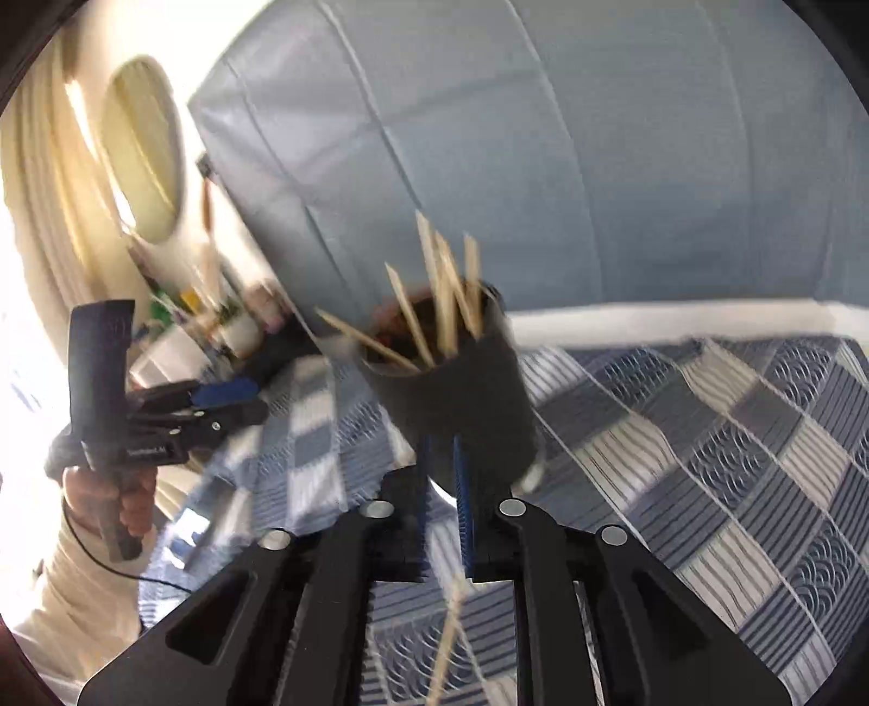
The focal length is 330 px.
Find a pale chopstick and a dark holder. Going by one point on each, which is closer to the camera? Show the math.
Pale chopstick: pixel (405, 304), depth ~ 25.6 cm
Dark holder: pixel (475, 398), depth ~ 20.0 cm
Depths: 20.0 < 25.6
Closer: dark holder
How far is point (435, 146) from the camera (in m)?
0.335
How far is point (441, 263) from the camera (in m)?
0.241
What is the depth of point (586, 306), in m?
0.407
